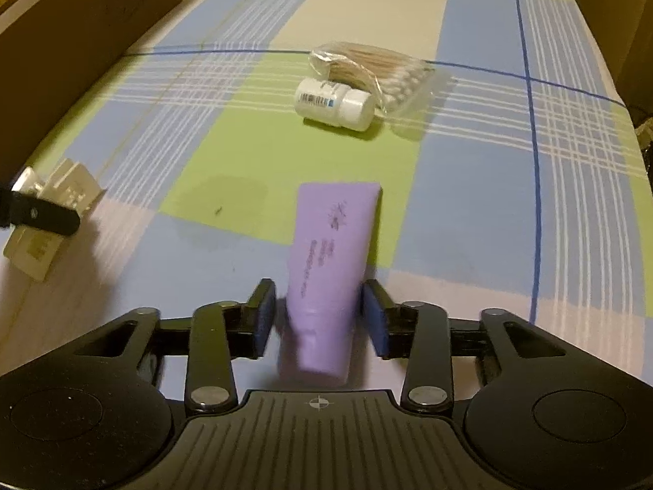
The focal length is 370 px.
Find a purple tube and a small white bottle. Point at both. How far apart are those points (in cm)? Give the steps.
Purple tube: at (328, 251), depth ≈ 14.8 cm
Small white bottle: at (339, 105), depth ≈ 22.3 cm
Gap across the image ≈ 7.9 cm
Depth gap = 22.3 − 14.8 = 7.5 cm
Total distance = √(gap across the image² + depth gap²) = √(7.9² + 7.5²) = 10.9 cm
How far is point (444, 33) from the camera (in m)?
0.288
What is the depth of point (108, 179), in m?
0.249
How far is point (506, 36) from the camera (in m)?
0.277
